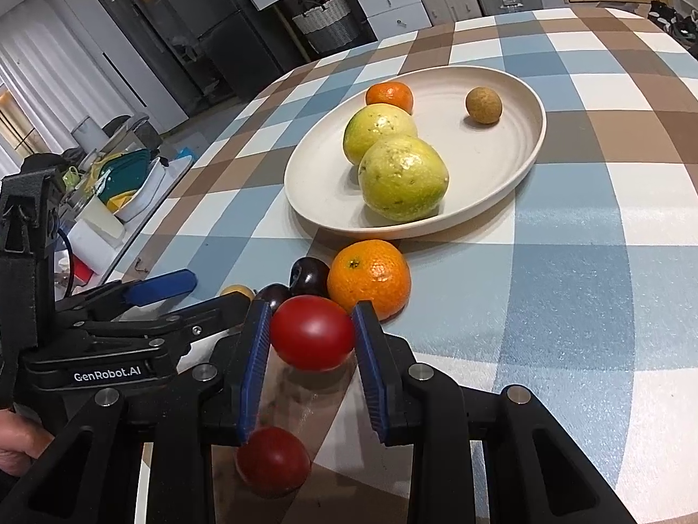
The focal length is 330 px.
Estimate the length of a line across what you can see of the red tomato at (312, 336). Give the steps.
Actual size ≈ 3.0 cm
Edge pixels: (312, 295), (312, 371)
Apparent size = 371 - 295 = 76 px
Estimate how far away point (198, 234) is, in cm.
34.9
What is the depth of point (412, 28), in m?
1.745
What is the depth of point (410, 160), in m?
0.173
